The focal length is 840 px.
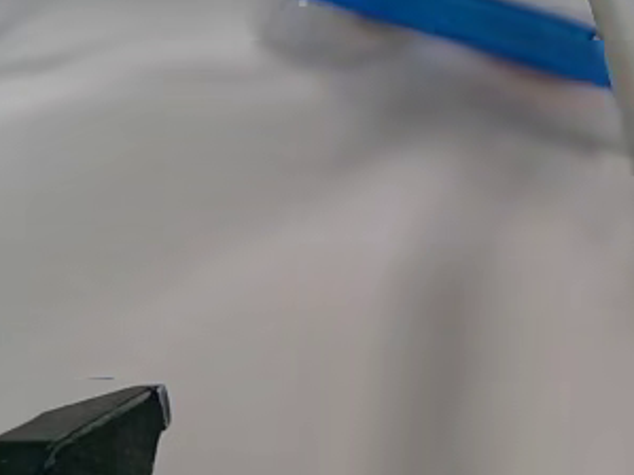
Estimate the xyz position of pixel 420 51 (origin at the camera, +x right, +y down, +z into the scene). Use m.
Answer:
(0.050, -0.086, 0.403)

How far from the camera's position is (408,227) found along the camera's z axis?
295 mm

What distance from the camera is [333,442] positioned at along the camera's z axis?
20.9cm

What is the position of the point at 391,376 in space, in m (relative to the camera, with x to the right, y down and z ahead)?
(0.021, 0.039, 0.232)

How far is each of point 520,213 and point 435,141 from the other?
2.11 inches

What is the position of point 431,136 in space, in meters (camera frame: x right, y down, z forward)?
(0.048, -0.041, 0.351)

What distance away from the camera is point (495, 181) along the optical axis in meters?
0.331

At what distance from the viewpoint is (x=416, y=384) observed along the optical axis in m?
0.230

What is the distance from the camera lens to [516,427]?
22.1 centimetres

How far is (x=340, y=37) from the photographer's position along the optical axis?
15.95 inches

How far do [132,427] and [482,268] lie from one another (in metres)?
0.204

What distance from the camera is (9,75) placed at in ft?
1.087

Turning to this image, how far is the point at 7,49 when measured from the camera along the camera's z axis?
0.345 metres

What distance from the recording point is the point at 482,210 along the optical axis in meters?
0.312
